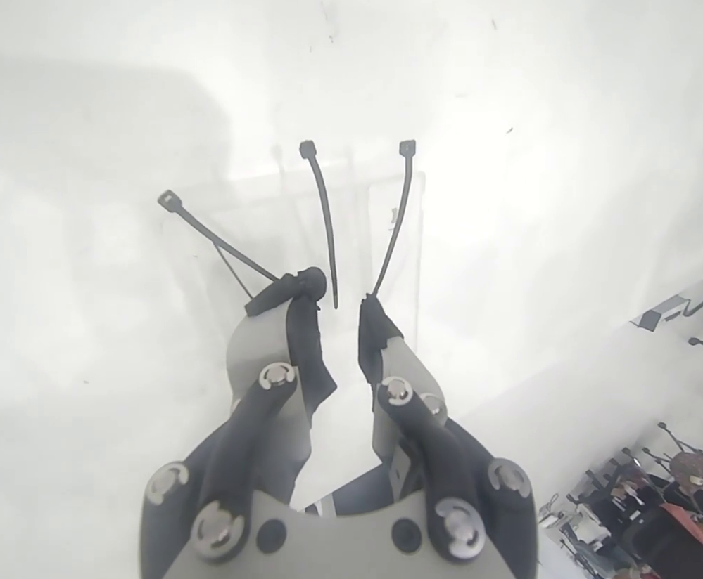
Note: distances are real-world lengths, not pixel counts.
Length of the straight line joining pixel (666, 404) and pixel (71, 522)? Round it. 158 inches
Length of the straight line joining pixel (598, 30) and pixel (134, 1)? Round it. 8 inches
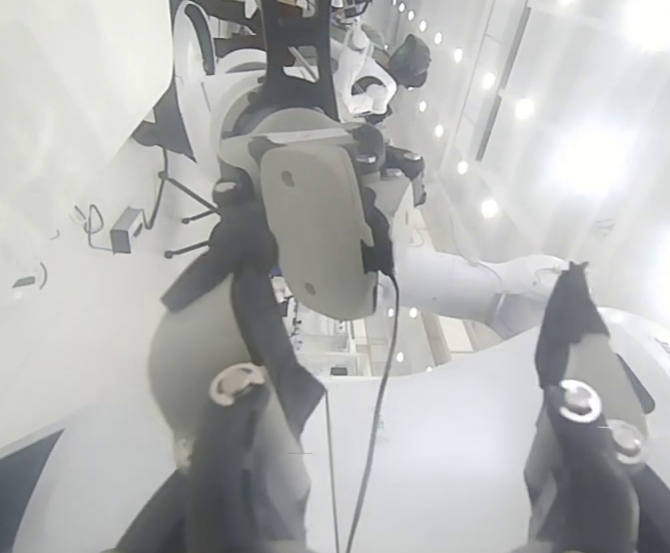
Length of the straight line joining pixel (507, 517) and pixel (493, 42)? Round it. 260 inches
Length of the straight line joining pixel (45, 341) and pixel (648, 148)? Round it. 149 inches
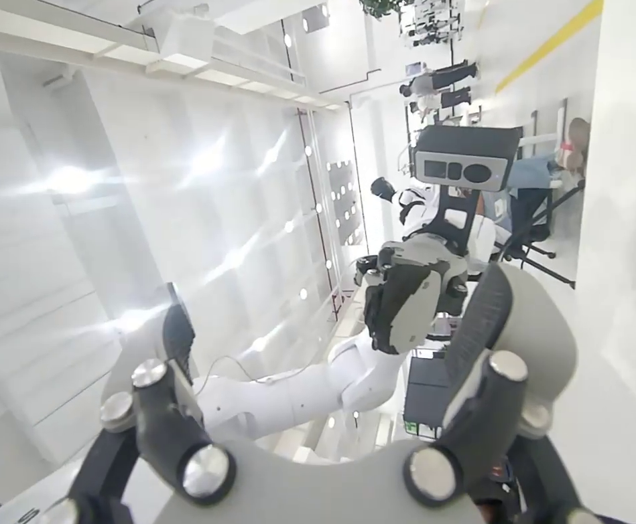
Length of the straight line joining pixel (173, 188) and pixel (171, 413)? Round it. 218 inches
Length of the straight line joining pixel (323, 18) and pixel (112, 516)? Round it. 312 inches
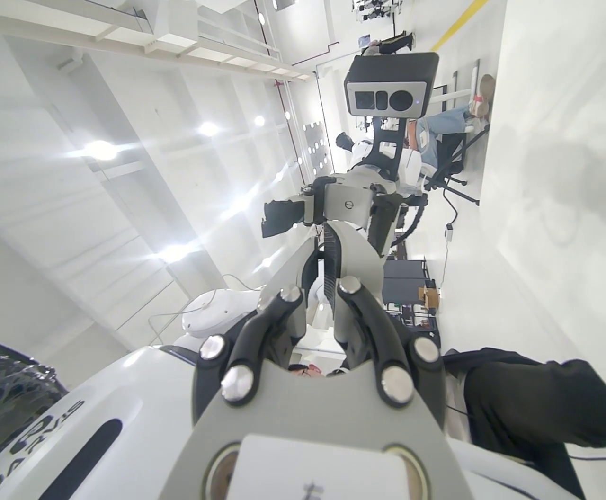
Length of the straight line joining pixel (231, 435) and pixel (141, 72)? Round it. 234 inches
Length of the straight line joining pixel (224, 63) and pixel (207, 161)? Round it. 102 inches
